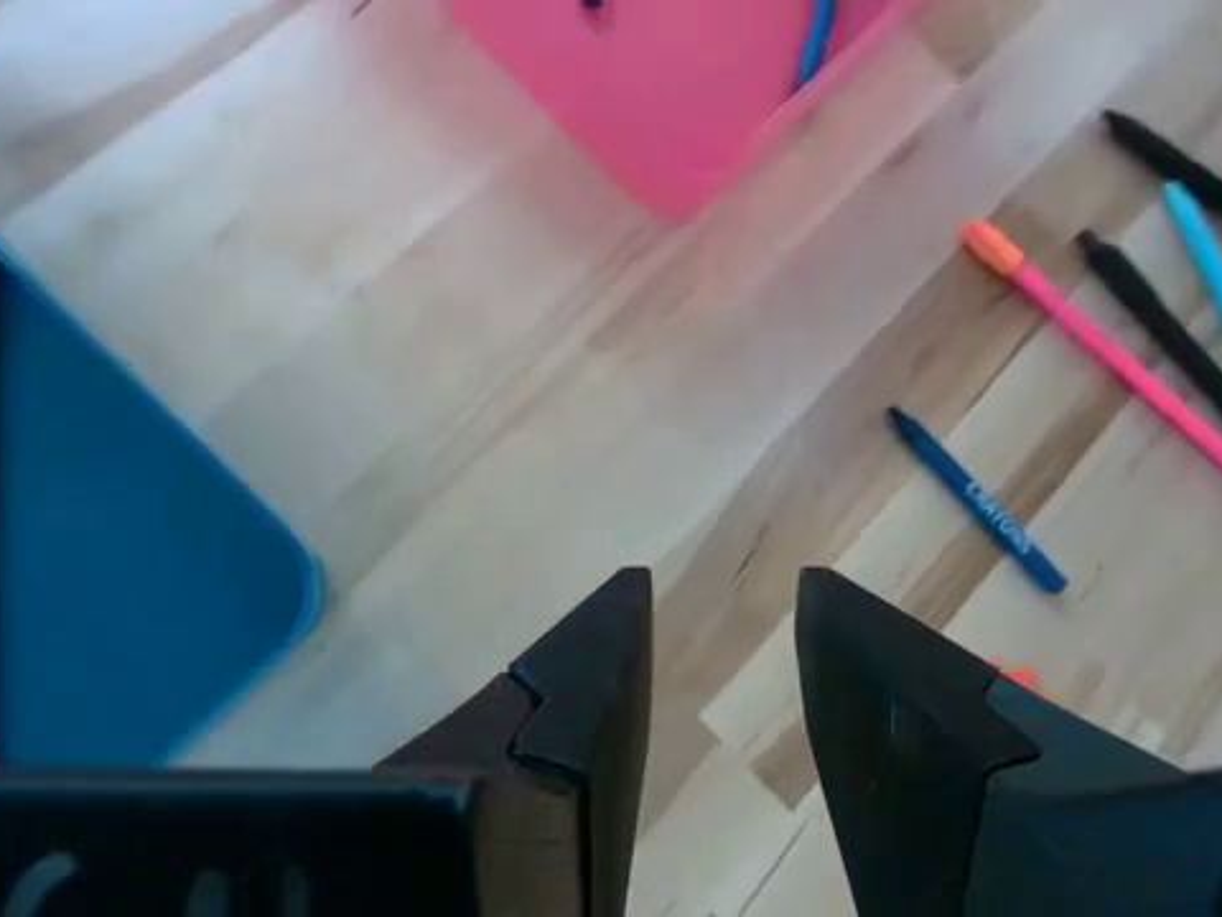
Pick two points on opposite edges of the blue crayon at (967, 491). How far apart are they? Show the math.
True size ≈ 9.0 cm
Endpoints: (888, 409), (1061, 589)
Apparent size = √((1061 − 888)² + (589 − 409)²) = 250 px
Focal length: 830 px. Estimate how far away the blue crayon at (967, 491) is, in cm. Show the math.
Depth = focal length × true size ÷ apparent size = 830 × 9.0 ÷ 250 = 29.9 cm
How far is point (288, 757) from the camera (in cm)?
24.9
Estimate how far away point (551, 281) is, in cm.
28.5
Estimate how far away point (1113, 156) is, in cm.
33.2
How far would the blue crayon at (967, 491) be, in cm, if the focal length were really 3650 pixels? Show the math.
Depth = focal length × true size ÷ apparent size = 3650 × 9.0 ÷ 250 = 131.4 cm
